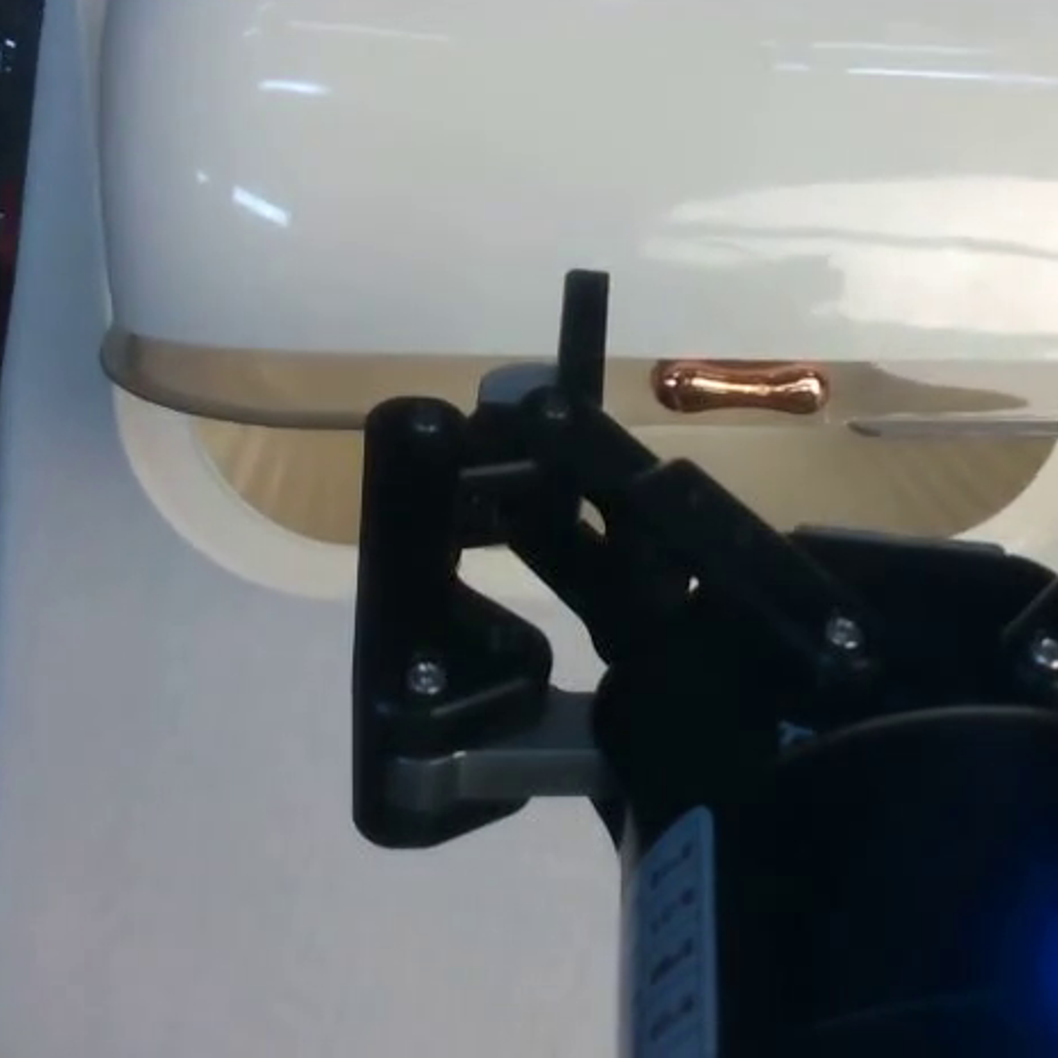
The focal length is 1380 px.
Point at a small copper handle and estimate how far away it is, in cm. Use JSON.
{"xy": [688, 385], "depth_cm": 35.2}
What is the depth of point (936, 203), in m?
0.350
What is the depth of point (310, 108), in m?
0.327
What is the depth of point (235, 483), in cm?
47.4
